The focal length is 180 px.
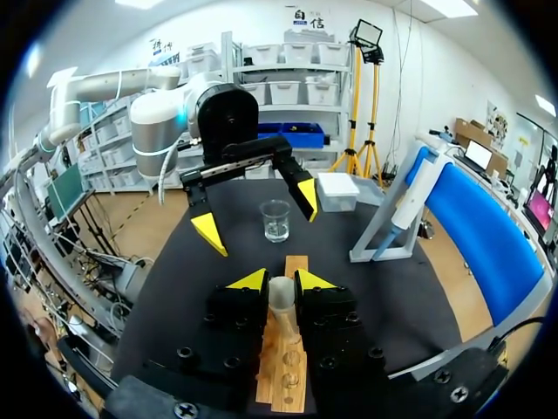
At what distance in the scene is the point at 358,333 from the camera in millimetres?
64

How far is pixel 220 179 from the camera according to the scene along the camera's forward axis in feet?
0.68

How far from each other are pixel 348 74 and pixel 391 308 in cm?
180.2

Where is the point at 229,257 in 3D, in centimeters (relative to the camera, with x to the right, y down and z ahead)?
(-12.1, 12.2, 39.6)

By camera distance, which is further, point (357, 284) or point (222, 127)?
point (357, 284)

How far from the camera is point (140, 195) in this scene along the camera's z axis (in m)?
2.19

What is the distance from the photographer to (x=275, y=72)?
5.507ft

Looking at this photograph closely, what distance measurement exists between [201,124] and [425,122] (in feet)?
9.79

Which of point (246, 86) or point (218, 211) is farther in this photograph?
point (246, 86)

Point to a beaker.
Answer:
(275, 220)

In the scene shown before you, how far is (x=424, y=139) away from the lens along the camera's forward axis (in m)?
1.64

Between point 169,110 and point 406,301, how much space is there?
0.57 metres

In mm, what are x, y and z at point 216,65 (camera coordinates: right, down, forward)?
(-733, -1545, 1512)

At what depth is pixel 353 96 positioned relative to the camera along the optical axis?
1.37m

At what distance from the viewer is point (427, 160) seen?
17.0cm

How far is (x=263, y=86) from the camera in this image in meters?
1.47

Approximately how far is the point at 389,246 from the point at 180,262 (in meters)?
0.52
